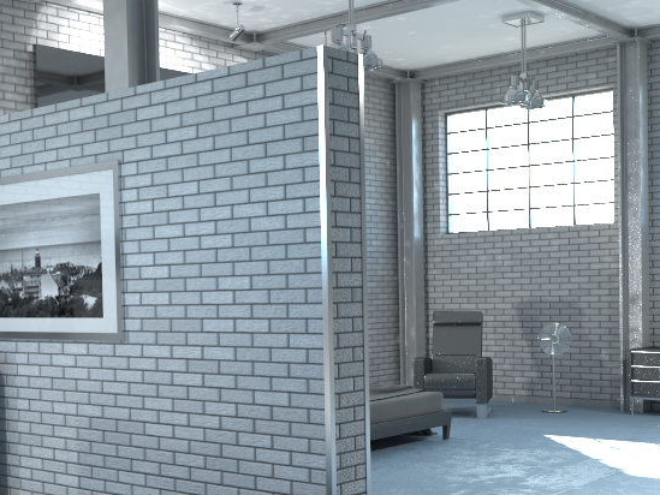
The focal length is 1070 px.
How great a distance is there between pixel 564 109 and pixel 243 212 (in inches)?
311

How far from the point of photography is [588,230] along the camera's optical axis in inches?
475

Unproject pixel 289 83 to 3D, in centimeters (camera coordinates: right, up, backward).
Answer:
(-20, 78, -517)

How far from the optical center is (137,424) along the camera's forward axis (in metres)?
5.82

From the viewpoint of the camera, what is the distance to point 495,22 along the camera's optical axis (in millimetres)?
11029

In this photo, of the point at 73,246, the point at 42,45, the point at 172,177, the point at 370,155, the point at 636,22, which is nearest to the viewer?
the point at 172,177

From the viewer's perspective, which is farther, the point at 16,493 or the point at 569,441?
the point at 569,441

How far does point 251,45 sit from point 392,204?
3188mm

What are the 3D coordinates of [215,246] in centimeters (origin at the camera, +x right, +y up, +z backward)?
(-59, 0, -546)

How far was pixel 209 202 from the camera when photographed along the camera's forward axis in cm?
549

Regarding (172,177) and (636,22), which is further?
(636,22)

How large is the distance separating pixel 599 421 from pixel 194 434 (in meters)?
6.18

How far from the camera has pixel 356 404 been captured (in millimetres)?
5146

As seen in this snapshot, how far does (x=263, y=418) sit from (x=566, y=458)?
3923 mm

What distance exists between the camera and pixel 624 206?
11.6 metres

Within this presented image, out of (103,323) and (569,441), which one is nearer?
(103,323)

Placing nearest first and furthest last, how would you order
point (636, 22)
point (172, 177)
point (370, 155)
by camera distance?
point (172, 177), point (636, 22), point (370, 155)

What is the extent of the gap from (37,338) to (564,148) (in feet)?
25.4

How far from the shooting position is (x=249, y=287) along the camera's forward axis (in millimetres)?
5313

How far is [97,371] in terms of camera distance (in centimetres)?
604

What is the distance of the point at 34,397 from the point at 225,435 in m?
1.63

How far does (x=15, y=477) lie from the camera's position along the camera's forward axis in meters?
6.53

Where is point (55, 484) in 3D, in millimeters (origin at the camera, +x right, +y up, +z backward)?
(-1657, -1434, -6273)
